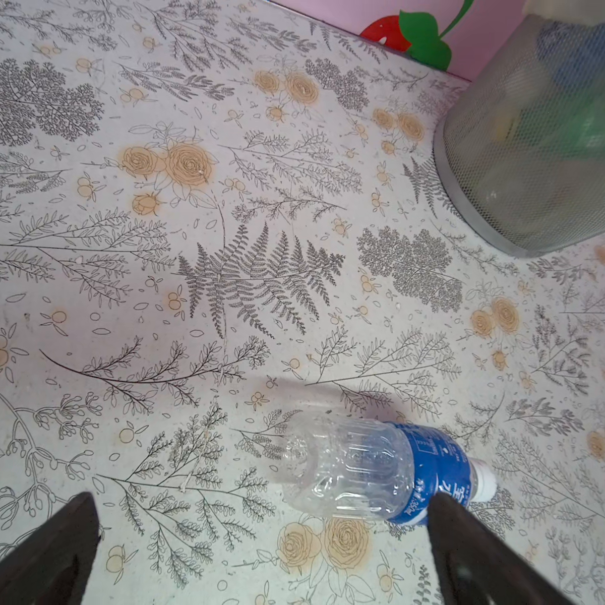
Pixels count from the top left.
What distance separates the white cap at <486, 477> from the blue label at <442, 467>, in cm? 6.3 cm.
